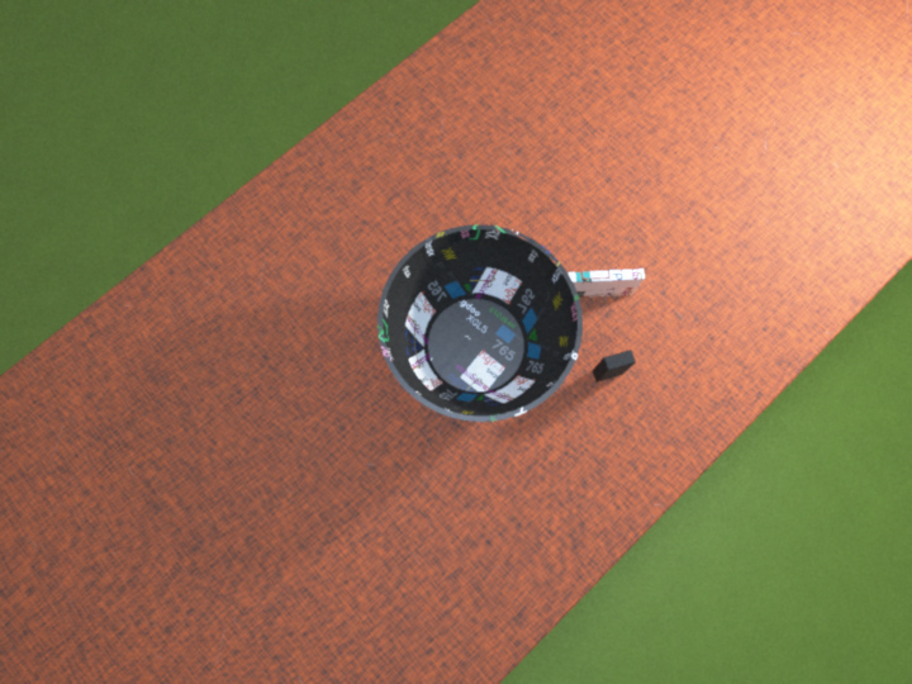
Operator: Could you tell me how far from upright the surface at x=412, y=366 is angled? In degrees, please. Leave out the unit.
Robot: 27
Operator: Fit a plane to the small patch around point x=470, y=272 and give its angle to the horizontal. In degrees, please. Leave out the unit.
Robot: 61
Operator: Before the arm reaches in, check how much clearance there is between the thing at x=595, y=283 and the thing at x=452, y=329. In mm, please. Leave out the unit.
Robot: 16
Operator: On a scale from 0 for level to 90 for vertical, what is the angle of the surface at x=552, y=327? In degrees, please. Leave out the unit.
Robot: 64
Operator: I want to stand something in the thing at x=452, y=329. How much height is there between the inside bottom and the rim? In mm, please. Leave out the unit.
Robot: 91
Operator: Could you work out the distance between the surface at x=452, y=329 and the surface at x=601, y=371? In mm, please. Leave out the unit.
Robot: 157
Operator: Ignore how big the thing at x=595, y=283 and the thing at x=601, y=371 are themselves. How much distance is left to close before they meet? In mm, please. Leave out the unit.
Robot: 73
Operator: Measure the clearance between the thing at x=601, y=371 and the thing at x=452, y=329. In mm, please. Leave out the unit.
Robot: 35
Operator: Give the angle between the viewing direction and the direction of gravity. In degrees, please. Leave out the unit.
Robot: 15
